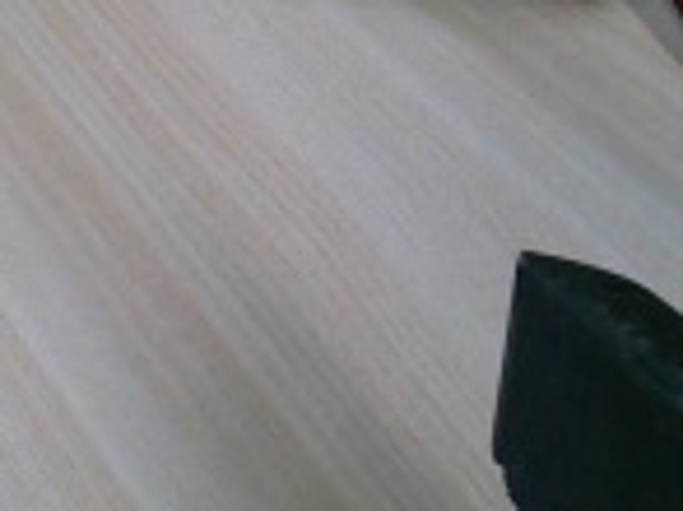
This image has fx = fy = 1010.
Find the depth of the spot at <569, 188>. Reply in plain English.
Close to 18.0 cm.
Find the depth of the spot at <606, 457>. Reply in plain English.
Close to 8.9 cm.
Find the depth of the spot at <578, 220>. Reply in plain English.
Close to 17.8 cm.
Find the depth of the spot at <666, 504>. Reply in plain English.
Close to 8.1 cm.
